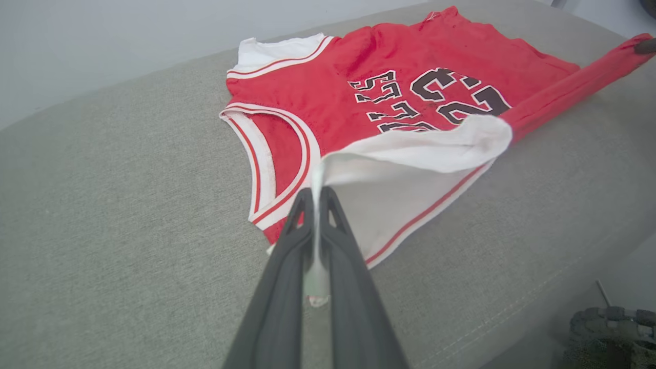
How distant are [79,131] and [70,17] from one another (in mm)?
304

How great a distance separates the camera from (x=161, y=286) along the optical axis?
19.2 cm

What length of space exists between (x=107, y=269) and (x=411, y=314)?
0.246m

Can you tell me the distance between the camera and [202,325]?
7.06 inches

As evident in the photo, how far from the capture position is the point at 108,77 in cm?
51.5

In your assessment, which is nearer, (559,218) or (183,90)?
(559,218)

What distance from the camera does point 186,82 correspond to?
359mm

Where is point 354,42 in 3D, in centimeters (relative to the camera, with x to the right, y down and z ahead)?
(3.8, -18.5, 34.3)

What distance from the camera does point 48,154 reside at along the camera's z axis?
0.944 feet

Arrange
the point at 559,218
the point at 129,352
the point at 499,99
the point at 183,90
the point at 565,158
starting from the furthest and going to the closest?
the point at 183,90 → the point at 499,99 → the point at 565,158 → the point at 559,218 → the point at 129,352

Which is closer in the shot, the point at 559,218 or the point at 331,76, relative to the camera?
the point at 559,218

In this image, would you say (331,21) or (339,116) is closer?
(339,116)

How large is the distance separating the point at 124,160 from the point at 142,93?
0.142 metres

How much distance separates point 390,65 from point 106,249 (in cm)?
36.9

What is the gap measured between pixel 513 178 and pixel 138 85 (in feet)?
1.667

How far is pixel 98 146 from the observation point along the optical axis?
28.5 cm

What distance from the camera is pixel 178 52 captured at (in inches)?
21.14

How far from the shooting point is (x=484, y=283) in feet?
0.644

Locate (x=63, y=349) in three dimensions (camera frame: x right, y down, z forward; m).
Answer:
(-0.195, 0.129, 0.169)

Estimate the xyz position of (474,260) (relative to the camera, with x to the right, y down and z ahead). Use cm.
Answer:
(12.2, 7.0, 20.4)

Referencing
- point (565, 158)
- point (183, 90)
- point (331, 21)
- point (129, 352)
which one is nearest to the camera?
point (129, 352)

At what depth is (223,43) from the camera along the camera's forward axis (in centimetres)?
56.2

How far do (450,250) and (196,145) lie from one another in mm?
272
